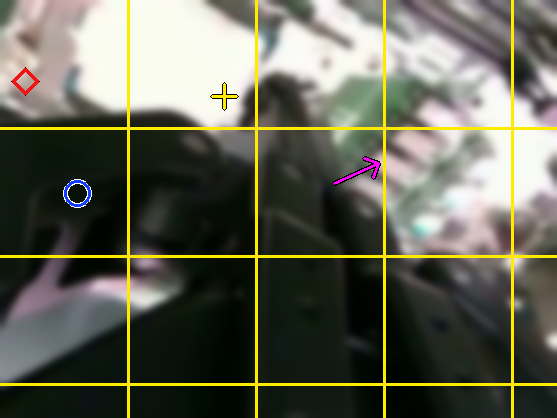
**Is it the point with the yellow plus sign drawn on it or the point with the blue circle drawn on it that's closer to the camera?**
point with the blue circle drawn on it

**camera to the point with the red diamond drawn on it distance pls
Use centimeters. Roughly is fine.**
18

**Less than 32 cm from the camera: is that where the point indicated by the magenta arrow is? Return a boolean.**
true

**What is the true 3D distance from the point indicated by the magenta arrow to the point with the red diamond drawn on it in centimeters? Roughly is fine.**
10

